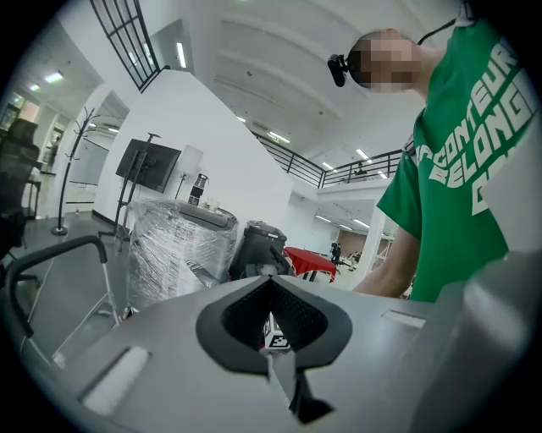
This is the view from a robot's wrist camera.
Relative to the camera, the spot at pixel column 317, row 123 is deeper than the spot at pixel column 187, row 118 by three hundred twenty-nine centimetres.
The camera is separated from the spot at pixel column 316, row 151 by six hundred twenty-two centimetres.
The distance from the camera to the spot at pixel column 362, row 142 is four hundred sixty-seven centimetres.
A string stretched from the spot at pixel column 349, row 130 to the spot at pixel column 297, row 106 would measure two hundred forty-eight centimetres.
